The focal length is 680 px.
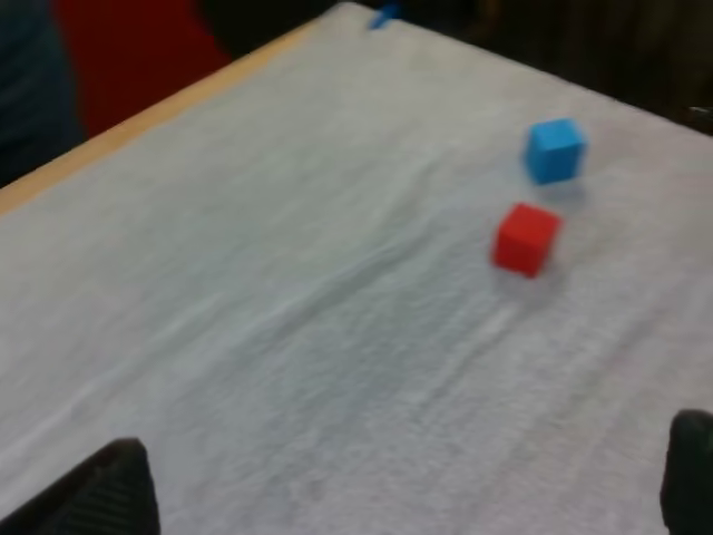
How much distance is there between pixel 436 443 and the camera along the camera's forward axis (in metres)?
0.443

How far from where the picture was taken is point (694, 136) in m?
0.639

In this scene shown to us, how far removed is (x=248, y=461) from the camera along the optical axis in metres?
0.443

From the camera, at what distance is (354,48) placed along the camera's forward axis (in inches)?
31.01

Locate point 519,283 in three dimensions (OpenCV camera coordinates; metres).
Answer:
(0.116, 0.003, 0.531)

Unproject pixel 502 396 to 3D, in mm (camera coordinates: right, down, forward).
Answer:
(90, 79, 463)

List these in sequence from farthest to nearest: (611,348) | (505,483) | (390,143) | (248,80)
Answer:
1. (248,80)
2. (390,143)
3. (611,348)
4. (505,483)

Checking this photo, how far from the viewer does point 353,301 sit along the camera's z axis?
53.0 cm

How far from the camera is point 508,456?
1.420ft

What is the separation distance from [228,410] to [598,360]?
0.852 feet

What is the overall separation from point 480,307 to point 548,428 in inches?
4.37

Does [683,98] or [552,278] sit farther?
[683,98]

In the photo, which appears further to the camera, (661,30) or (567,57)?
(567,57)

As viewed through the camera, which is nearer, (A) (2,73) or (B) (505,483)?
(B) (505,483)

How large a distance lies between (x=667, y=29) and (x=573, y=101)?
44.3 cm

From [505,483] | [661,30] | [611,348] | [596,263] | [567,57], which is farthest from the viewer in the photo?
[567,57]

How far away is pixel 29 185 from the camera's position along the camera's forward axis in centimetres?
64.6

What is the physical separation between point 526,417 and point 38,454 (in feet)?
1.070

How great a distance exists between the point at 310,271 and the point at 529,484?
0.240 metres

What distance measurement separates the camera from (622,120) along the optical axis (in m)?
0.663

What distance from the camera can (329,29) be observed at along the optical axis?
0.820m

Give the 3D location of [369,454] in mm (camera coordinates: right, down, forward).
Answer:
(-1, 113, 441)

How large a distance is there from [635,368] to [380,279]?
199 mm
